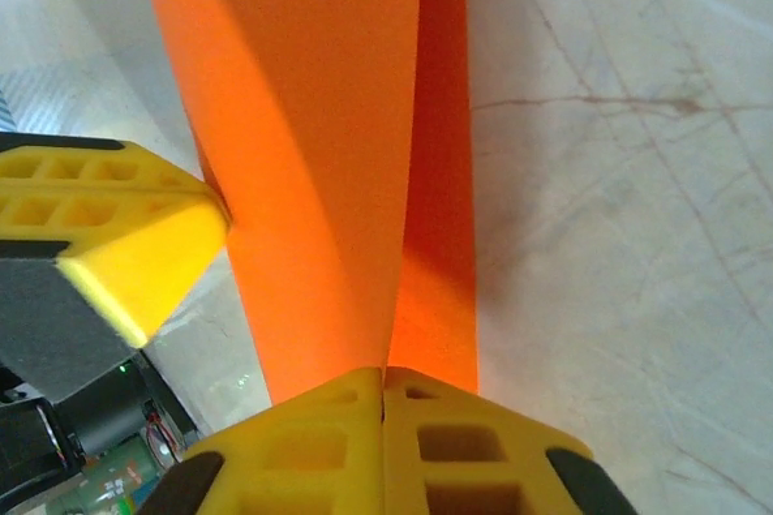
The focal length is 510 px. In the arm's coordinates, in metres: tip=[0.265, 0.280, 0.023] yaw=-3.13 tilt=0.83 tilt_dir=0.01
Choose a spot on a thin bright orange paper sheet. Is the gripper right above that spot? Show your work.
Thin bright orange paper sheet: at (309, 7)
Spot straight below the gripper: (427, 365)
Offset right in the image ≈ -0.024 m
Offset up in the image ≈ 0.064 m
Image right, in the arm's axes = (cos(yaw), sin(yaw)) = (cos(-3.13), sin(-3.13)) = (-1.000, -0.012)
Image up, in the arm's axes = (-sin(yaw), cos(yaw)) = (0.012, -1.000)
Move = offset right × image right + offset up × image up = -0.024 × (-1.000, -0.012) + 0.064 × (0.012, -1.000) = (0.025, -0.064) m
Goal = tip + move = (0.265, 0.280) + (0.025, -0.064) = (0.290, 0.216) m
Length of the move = √(0.025² + (-0.064)²) = 0.069 m
Lined up (within 0.02 m)? 0.069 ≥ 0.02, so no
